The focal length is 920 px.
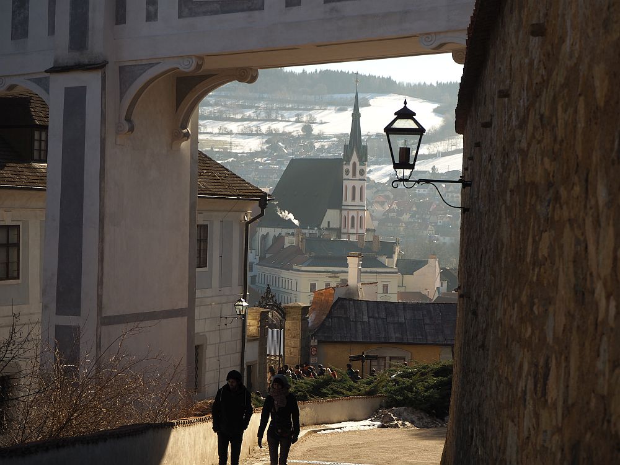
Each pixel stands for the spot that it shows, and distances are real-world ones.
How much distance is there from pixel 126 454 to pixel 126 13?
7.92 m

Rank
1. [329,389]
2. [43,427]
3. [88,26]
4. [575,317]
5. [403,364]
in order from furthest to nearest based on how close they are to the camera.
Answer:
[403,364]
[329,389]
[88,26]
[43,427]
[575,317]

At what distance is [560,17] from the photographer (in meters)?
3.00

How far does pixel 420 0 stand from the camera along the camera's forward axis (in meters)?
12.2

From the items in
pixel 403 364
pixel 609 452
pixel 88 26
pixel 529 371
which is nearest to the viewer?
pixel 609 452

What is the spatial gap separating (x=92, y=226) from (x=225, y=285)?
10664mm

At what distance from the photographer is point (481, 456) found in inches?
200

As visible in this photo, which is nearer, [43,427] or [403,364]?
[43,427]

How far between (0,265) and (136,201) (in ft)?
16.9

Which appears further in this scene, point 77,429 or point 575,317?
point 77,429

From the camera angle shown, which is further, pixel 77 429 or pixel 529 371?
pixel 77 429

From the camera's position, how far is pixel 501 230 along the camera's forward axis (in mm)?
4605

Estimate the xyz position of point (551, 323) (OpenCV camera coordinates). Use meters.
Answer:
(0.77, 0.29, 2.93)

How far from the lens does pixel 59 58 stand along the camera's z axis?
14.4 m

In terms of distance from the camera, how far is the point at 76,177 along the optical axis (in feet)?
46.6

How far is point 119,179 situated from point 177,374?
11.2 feet

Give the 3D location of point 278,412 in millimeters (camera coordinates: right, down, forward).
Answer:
(-317, 1825, 9289)

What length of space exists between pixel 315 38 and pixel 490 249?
808 centimetres

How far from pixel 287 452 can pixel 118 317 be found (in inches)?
231

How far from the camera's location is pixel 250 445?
502 inches

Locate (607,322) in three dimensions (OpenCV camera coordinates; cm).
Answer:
(70, 21, 216)

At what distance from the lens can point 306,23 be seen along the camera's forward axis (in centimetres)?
1303

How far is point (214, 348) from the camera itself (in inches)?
925
